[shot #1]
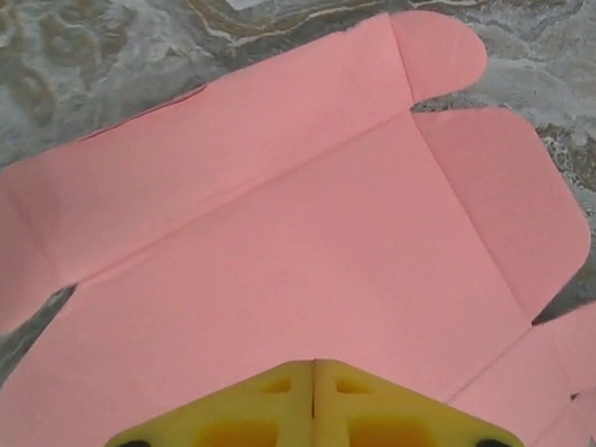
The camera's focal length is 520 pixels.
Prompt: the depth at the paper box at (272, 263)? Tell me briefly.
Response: Estimated at 182 mm.

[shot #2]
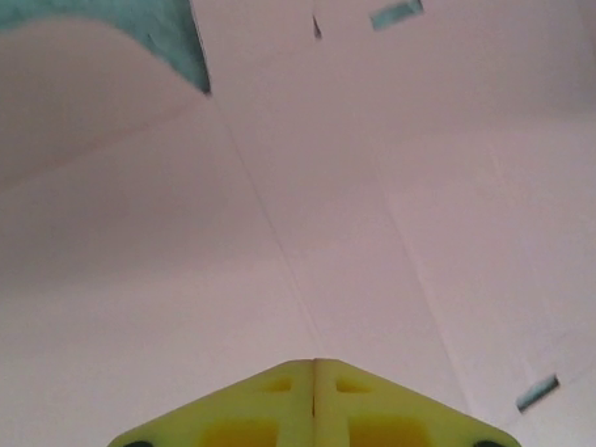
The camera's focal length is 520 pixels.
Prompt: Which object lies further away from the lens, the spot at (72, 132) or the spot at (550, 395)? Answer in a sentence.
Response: The spot at (550, 395) is further away.

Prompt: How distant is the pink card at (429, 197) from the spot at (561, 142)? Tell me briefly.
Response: Just about 60 mm.

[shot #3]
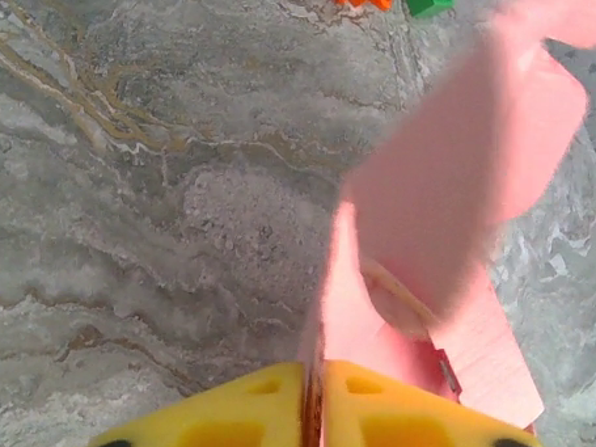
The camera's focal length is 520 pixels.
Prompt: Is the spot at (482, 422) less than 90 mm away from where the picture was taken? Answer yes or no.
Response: Yes

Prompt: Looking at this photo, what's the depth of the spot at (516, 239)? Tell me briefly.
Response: 399 mm or so.

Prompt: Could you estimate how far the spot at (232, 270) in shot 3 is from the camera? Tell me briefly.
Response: Estimated at 208 mm.

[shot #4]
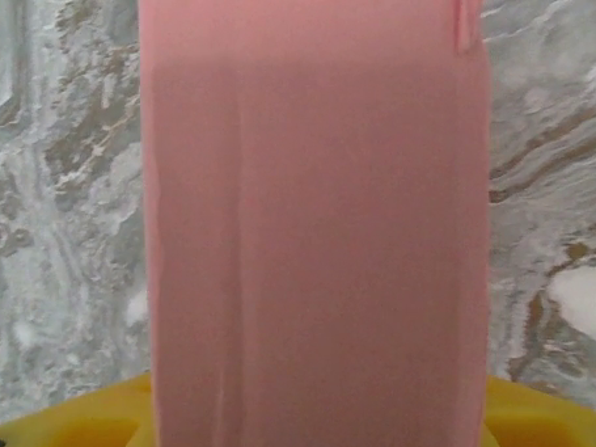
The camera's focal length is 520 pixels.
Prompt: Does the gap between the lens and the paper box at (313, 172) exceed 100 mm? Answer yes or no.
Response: No

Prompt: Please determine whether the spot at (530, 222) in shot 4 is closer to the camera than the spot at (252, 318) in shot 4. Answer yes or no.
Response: No

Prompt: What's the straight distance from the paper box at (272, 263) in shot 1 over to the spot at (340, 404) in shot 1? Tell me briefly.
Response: roughly 110 mm

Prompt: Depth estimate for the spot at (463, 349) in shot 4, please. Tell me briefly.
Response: About 61 mm from the camera.

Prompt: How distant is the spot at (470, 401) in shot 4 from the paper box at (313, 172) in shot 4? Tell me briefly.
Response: Best guess: 34 mm.

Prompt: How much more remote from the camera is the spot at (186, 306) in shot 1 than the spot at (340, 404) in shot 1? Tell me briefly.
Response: Just about 96 mm.

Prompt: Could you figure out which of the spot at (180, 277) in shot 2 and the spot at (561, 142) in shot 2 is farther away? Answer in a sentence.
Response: The spot at (561, 142) in shot 2 is deeper.

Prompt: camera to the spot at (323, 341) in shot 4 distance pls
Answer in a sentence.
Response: The camera is 61 mm from the spot at (323, 341) in shot 4.

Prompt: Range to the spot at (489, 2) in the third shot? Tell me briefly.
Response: About 463 mm from the camera.

